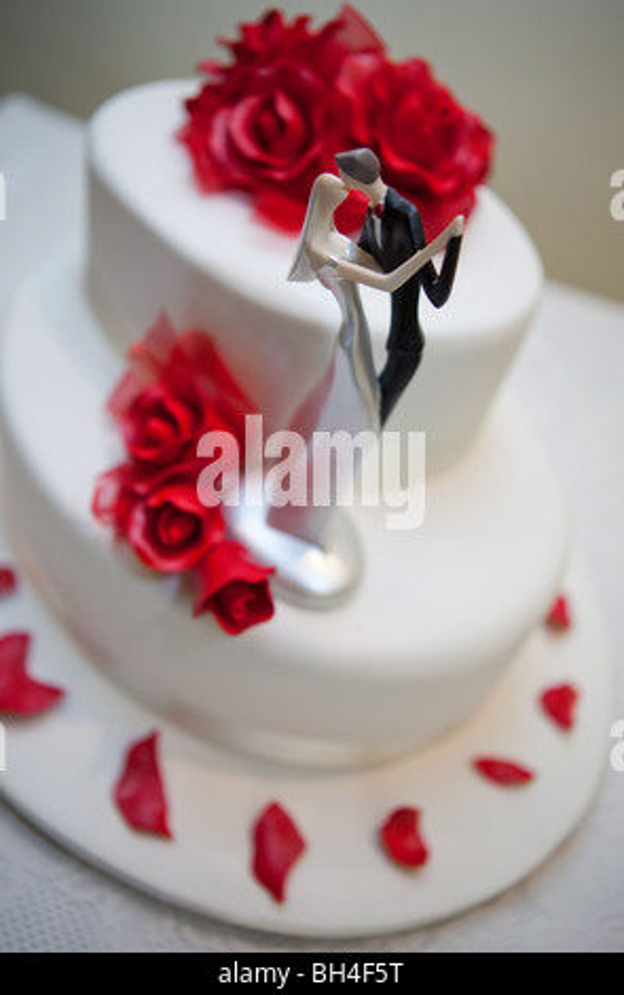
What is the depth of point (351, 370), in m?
0.408
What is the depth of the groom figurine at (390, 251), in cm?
38.1
